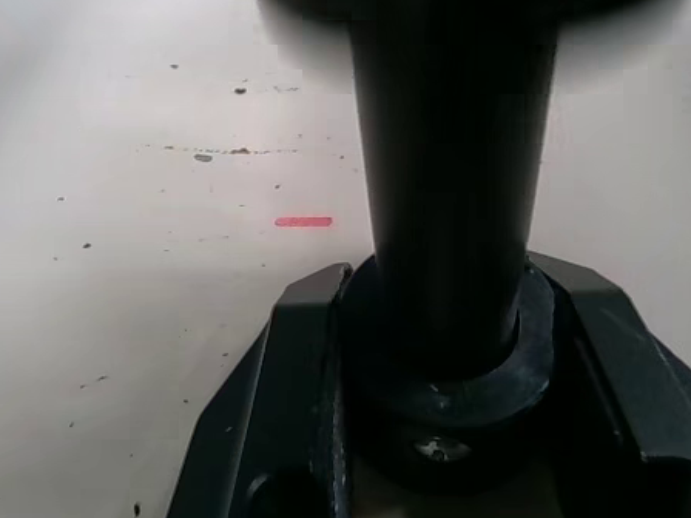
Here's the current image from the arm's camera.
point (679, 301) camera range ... 96 mm
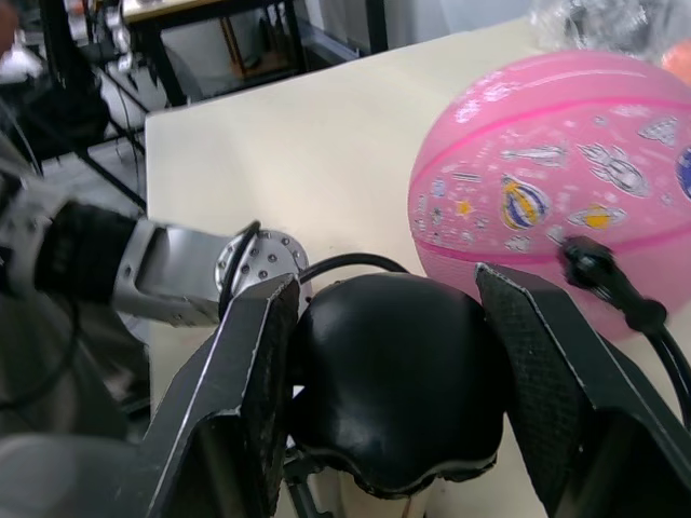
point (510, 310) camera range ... 80 mm
